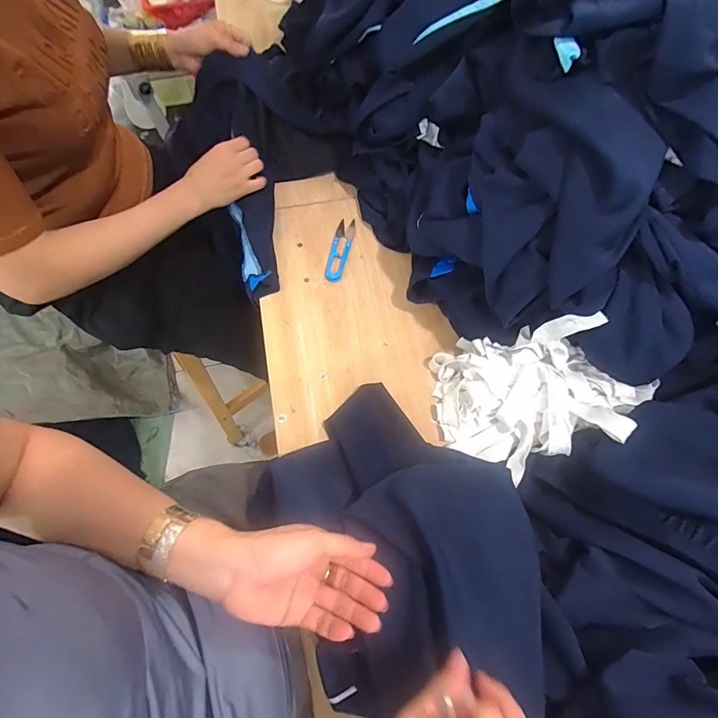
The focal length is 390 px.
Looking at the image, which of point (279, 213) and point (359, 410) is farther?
point (279, 213)

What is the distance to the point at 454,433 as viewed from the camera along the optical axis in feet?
1.560

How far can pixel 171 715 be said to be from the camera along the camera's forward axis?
24.2 cm

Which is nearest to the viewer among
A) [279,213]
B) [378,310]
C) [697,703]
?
[697,703]

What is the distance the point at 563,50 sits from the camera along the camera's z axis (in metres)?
0.341

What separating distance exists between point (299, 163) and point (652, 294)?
0.536 meters

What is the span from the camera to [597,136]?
1.086 feet

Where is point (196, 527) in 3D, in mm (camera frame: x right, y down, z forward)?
(-124, 129, 299)

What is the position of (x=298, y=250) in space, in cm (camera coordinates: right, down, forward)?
(-9.3, -16.6, 59.8)

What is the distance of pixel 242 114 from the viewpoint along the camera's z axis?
2.084ft

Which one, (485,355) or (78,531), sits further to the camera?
(485,355)

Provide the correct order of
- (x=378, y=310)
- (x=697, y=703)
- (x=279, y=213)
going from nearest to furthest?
1. (x=697, y=703)
2. (x=378, y=310)
3. (x=279, y=213)

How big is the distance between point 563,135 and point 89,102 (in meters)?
0.501

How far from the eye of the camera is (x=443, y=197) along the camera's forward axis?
18.07 inches

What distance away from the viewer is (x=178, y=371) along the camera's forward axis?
4.357 feet

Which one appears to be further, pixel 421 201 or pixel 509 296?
pixel 421 201

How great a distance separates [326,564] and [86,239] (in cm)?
45.2

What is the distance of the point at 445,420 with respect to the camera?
19.01 inches

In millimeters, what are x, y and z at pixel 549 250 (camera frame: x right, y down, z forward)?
(180, -102, 368)

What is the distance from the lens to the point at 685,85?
319 millimetres

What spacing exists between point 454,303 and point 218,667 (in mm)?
423

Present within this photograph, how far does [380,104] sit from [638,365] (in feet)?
1.487

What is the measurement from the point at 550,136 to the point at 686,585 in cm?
40.9
